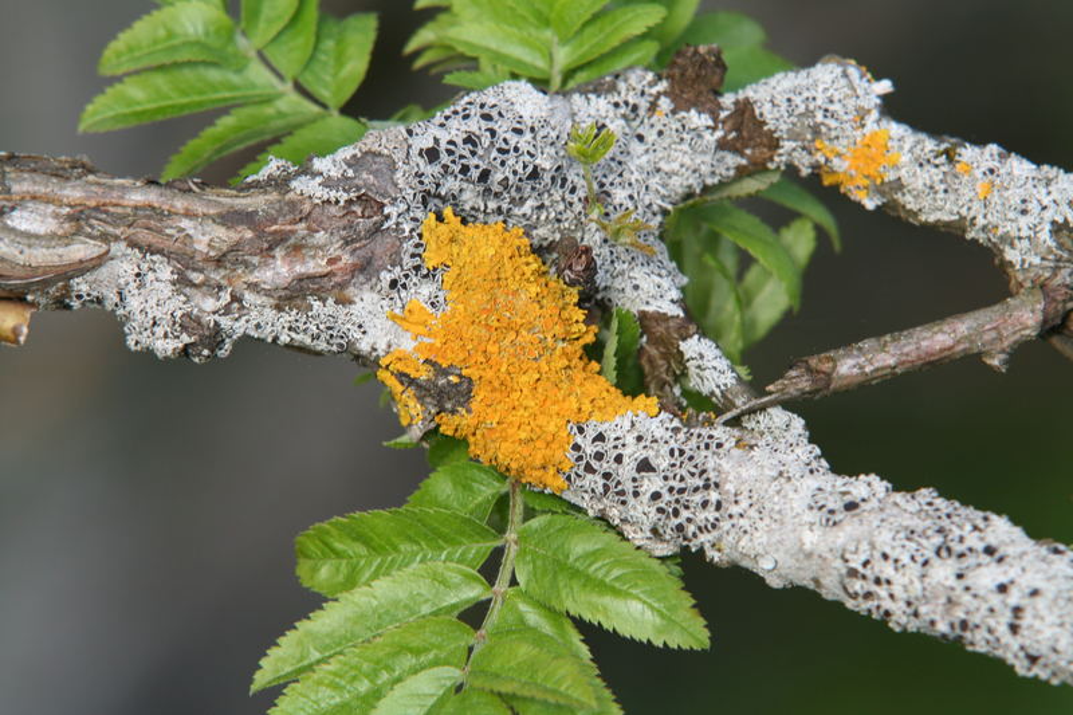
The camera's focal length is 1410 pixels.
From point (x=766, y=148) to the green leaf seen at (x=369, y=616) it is eleven centimetres.
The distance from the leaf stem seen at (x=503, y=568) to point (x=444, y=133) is seven centimetres.
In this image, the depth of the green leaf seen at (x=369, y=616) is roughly twenty-two centimetres.
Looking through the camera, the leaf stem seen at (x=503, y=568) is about twenty-three centimetres away.
